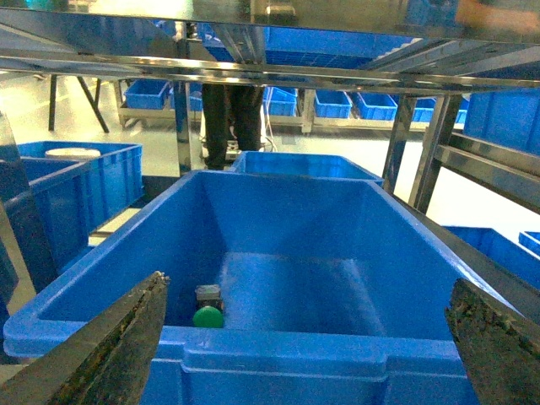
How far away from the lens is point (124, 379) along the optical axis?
76mm

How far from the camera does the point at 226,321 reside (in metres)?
0.498

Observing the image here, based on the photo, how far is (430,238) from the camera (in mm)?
378

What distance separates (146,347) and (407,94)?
0.996m

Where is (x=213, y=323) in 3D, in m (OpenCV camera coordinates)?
(-0.081, 0.151, 0.454)

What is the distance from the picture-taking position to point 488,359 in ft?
0.270

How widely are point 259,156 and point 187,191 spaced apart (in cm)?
52.0

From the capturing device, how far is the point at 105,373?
0.230ft

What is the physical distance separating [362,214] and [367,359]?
0.482 meters

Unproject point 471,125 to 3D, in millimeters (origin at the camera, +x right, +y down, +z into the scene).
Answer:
(607, -265, 1035)

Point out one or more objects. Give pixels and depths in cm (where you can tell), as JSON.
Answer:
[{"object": "green button", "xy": [207, 316], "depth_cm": 45.0}, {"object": "steel shelf beam", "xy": [252, 72]}]

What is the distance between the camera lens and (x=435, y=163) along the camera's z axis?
992 mm

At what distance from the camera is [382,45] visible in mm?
584

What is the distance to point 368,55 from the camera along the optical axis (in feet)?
2.099

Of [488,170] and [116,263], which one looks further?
[488,170]

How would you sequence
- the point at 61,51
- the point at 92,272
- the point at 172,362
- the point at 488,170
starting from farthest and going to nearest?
the point at 488,170 > the point at 61,51 > the point at 92,272 > the point at 172,362

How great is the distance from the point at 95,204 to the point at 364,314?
2.065ft
